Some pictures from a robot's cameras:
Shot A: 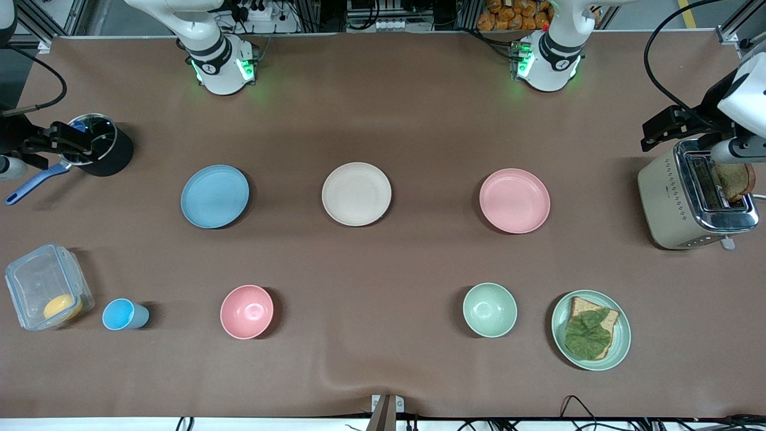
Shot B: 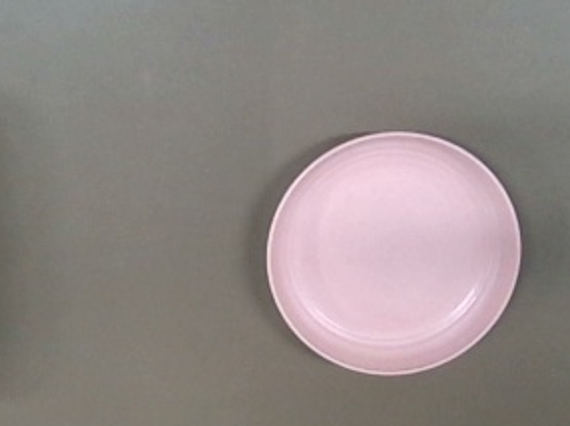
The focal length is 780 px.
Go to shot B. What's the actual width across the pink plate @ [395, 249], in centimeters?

20.2

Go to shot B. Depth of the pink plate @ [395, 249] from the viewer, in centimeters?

62.6

